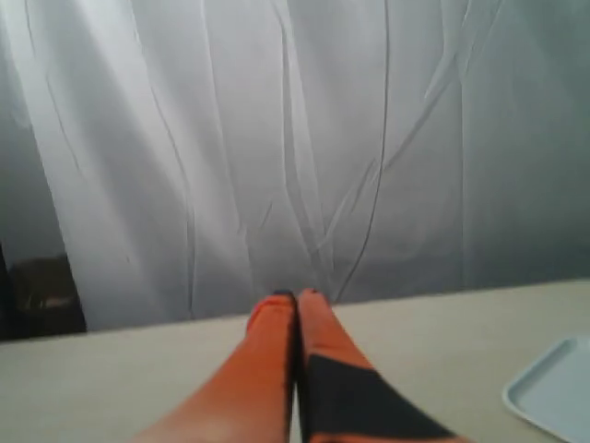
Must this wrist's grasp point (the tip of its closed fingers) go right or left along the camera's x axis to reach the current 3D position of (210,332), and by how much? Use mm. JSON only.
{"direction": "left", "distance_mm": 126}

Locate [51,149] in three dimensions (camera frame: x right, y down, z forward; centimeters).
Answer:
(-39.2, -8.4, 74.0)

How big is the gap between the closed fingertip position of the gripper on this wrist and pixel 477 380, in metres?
0.505

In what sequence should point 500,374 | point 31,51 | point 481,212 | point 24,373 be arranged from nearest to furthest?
point 500,374, point 24,373, point 31,51, point 481,212

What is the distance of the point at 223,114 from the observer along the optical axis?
0.754 metres

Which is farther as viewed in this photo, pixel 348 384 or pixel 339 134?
pixel 339 134

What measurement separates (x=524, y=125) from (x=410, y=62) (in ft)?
0.745

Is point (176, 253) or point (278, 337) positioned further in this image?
point (176, 253)

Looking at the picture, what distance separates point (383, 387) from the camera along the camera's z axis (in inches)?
2.96

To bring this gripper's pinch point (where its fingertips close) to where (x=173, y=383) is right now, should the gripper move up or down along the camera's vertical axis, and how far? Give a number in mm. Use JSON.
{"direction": "down", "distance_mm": 200}

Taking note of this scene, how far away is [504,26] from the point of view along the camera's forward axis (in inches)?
29.02

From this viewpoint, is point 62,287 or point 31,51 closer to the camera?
point 31,51

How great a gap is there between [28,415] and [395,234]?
2.003 ft

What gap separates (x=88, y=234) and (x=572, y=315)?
2.500 ft

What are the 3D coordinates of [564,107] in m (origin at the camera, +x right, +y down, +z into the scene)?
(0.460, -0.158, 0.778)

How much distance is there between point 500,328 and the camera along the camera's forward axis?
0.634 meters

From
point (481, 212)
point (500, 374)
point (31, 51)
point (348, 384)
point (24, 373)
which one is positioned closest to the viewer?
point (348, 384)

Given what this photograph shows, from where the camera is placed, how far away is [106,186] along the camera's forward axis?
0.762m

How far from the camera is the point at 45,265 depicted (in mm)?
951

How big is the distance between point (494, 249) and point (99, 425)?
69.2 centimetres

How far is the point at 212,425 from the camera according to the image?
2.43 inches

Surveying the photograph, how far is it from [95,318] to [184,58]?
48.0cm

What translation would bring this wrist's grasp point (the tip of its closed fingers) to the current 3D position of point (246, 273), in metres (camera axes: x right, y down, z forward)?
(-0.088, 0.102, 0.716)

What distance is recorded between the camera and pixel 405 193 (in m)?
0.811

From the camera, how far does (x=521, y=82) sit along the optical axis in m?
0.764

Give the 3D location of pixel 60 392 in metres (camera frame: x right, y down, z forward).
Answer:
(-0.296, 0.243, 0.582)

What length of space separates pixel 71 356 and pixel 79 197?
9.98 inches
